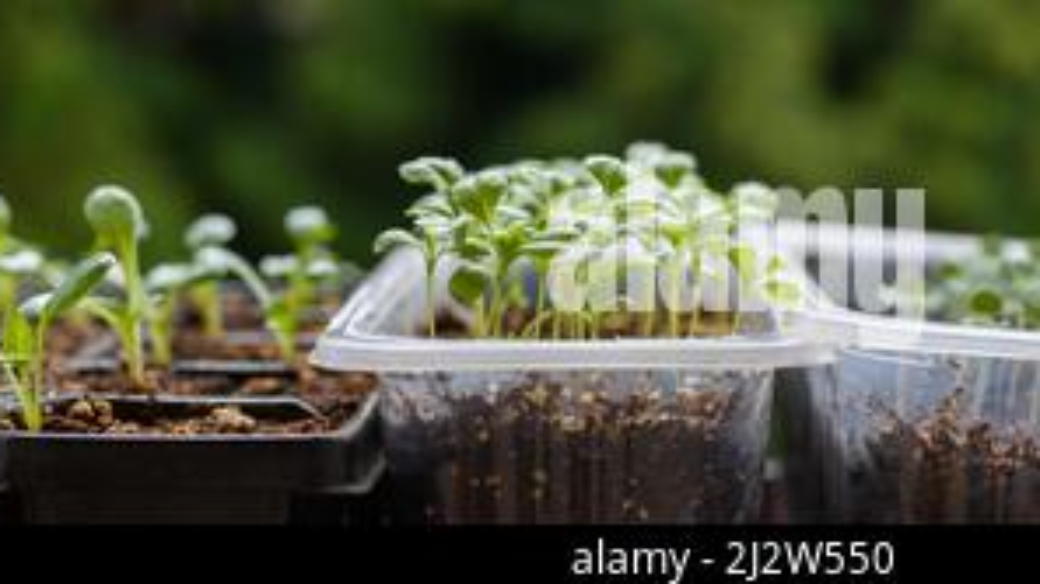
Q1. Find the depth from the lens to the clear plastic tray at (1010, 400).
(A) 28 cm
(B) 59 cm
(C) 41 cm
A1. (B) 59 cm

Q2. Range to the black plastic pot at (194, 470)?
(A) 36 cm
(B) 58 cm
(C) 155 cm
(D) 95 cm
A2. (B) 58 cm

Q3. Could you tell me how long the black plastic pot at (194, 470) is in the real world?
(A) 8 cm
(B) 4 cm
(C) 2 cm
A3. (A) 8 cm

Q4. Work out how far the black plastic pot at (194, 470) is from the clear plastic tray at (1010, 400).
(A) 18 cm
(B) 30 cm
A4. (A) 18 cm

